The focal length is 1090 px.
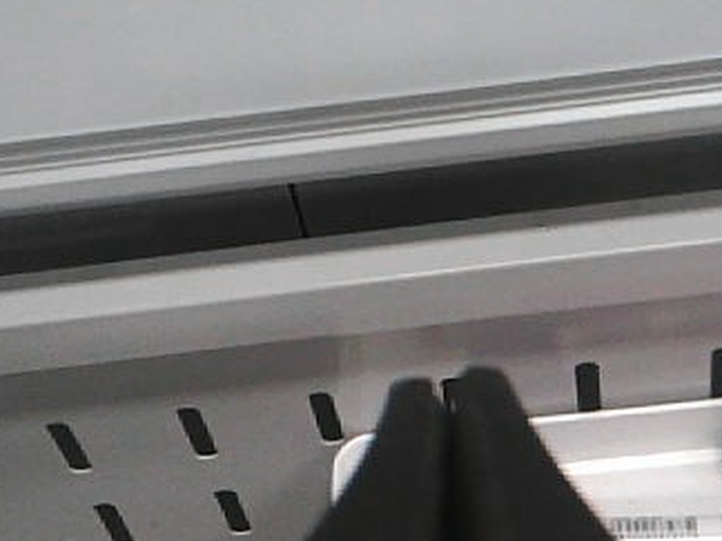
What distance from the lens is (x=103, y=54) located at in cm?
24.8

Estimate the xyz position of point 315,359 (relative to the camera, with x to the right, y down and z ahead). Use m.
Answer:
(-0.013, 0.026, 0.327)

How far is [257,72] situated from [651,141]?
0.095 m

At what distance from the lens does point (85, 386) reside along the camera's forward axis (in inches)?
13.28

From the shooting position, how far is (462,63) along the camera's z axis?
245 mm

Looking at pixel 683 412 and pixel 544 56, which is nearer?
pixel 544 56

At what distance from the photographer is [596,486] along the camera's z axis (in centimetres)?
33.1

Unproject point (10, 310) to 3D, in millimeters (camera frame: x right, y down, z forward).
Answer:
(-93, 10, 306)

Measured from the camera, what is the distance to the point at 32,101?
10.17 inches

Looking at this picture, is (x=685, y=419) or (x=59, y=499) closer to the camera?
(x=685, y=419)

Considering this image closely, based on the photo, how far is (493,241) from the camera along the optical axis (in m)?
0.285

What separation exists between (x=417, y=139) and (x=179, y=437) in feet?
0.480

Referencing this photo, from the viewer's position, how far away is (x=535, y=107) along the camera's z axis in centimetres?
25.1

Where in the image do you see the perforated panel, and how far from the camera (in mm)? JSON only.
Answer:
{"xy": [7, 495], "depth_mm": 375}

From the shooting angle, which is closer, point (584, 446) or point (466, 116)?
point (466, 116)

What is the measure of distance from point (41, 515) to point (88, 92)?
18.0cm

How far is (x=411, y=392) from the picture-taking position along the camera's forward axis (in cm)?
10.9

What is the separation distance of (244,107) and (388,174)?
0.131ft
